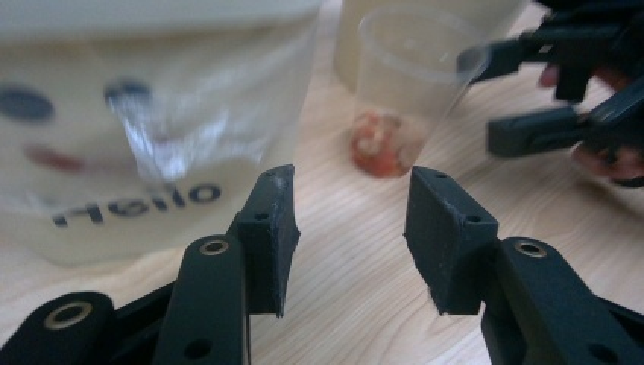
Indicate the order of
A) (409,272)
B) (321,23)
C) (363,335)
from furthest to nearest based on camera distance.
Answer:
(321,23)
(409,272)
(363,335)

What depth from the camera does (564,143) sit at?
0.166m

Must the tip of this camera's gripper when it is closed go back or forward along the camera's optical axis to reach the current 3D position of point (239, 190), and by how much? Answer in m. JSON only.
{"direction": "forward", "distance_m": 0.050}

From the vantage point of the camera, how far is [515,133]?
0.163 m

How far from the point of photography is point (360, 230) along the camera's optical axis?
20.9cm

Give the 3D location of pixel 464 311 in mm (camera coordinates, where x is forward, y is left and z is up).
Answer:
(78, -34, -31)

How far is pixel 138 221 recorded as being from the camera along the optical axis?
0.157 metres

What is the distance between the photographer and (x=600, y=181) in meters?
0.263

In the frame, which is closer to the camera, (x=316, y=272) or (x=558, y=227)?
(x=316, y=272)

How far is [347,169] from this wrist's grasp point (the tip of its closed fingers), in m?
0.127

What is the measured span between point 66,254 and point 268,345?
11.0 centimetres

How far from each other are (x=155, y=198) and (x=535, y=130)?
0.184 m

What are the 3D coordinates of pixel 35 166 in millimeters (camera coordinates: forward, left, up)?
(112, 98, 6)

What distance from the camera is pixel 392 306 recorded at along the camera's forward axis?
7.18 inches

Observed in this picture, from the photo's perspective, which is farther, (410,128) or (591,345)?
(410,128)

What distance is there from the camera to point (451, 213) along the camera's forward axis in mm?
75

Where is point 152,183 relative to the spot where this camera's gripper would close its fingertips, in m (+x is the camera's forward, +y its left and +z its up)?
(0.025, 0.081, 0.007)

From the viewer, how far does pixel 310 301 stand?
0.179m

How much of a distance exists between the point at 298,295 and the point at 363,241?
53 mm

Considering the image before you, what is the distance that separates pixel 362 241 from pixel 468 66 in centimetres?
12.4

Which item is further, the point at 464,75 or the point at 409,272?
the point at 409,272

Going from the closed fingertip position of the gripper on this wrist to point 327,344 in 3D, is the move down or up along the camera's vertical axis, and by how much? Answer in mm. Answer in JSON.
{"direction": "down", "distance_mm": 74}

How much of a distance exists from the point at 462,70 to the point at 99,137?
195mm

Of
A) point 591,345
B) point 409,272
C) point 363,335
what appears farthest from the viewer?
point 409,272

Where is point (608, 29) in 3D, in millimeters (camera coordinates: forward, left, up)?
(187, -163, 87)

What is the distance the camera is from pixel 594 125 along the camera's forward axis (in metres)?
0.156

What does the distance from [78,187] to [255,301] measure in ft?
0.327
